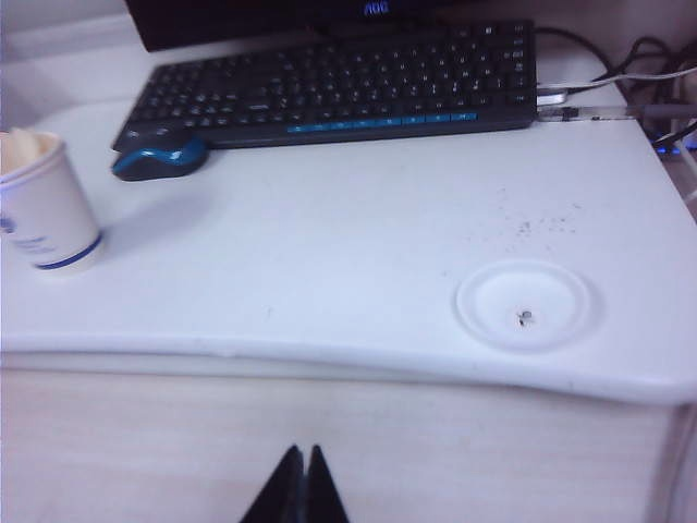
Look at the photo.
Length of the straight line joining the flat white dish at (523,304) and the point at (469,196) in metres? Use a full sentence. Measured in 3D, the distance from the flat white dish at (523,304) to the point at (469,196) is 0.122 m.
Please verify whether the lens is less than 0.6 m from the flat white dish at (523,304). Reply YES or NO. YES
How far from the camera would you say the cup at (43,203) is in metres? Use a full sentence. The range from the camera to the cup at (43,203) is 0.341 m.
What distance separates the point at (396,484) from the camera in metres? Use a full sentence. The camera depth at the point at (396,484) is 0.270 m.
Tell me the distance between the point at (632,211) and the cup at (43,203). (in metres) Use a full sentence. The actual distance between the point at (632,211) and the cup at (43,203) is close to 0.394 m.
